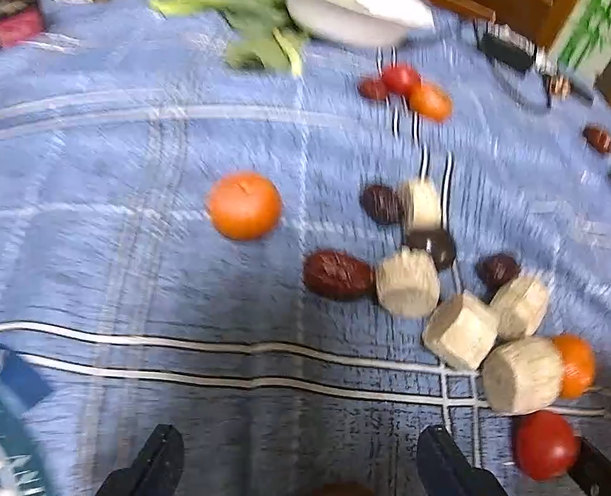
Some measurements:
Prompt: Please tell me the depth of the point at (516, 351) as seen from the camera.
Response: It's about 14.9 cm away.

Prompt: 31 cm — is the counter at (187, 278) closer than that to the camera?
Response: Yep

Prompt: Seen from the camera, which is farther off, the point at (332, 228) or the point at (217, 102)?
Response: It would be the point at (217, 102).

